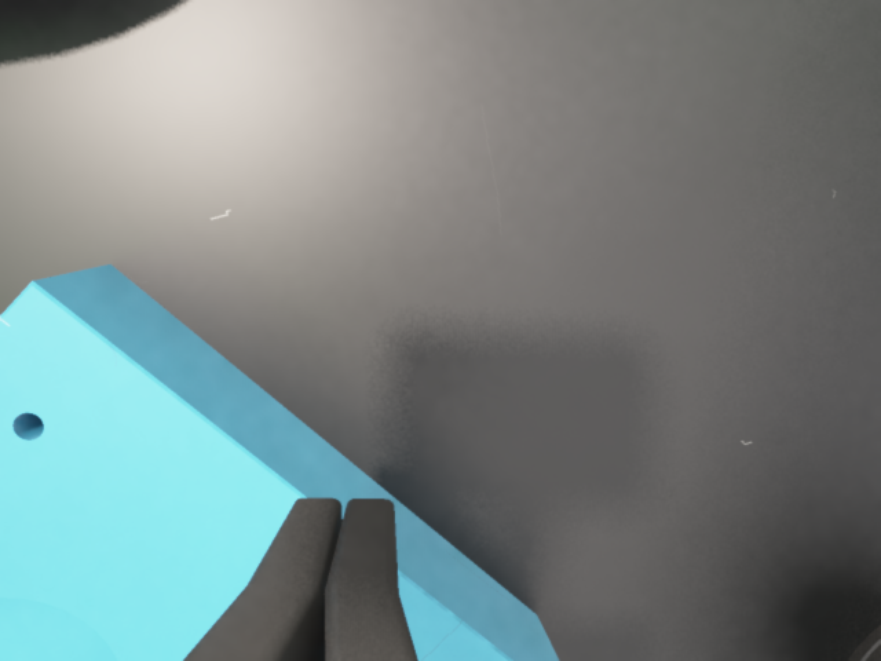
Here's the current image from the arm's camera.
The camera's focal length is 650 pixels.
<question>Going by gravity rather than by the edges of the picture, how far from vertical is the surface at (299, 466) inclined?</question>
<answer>roughly 0 deg</answer>
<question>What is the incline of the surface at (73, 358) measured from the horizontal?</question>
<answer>roughly 0 deg</answer>
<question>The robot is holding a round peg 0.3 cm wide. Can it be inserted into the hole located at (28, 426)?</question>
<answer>yep</answer>
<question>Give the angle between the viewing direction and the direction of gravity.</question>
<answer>roughly 13 deg</answer>
